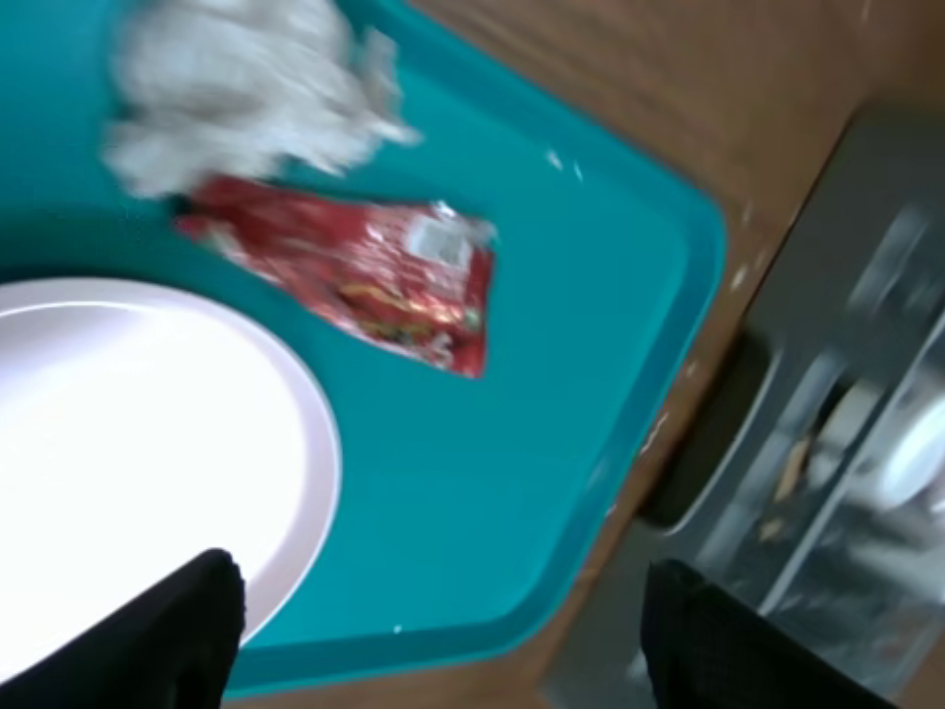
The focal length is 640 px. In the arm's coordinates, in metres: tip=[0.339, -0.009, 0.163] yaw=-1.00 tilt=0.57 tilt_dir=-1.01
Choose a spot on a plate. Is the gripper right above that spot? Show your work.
Plate: at (77, 432)
Spot straight below the gripper: (183, 270)
Offset right in the image ~ -0.045 m
Offset up in the image ~ -0.051 m
Image right, in the arm's axes = (cos(yaw), sin(yaw)) = (cos(-1.00), sin(-1.00)) = (0.540, -0.841)
Image up, in the arm's axes = (-sin(yaw), cos(yaw)) = (0.841, 0.540)
Move = offset right * image right + offset up * image up = -0.045 * (0.540, -0.841) + (-0.051) * (0.841, 0.540) = (-0.067, 0.010) m
New position = tip + move = (0.339, -0.009) + (-0.067, 0.010) = (0.272, 0.001) m
Length of the move = sqrt((-0.067)**2 + 0.010**2) = 0.068 m
Lined up (within 0.02 m)? 0.068 >= 0.02, so no
